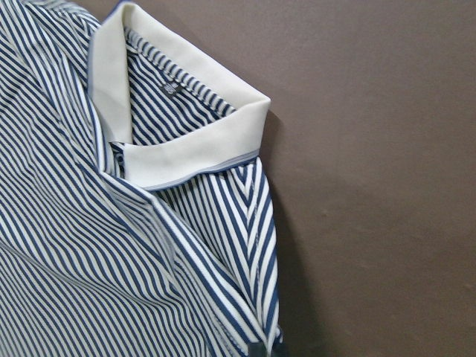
Side to side, the width of the collar at [227, 143] is about 96 mm.
The camera's distance to the collar at [227, 143] comes out to 214 mm.
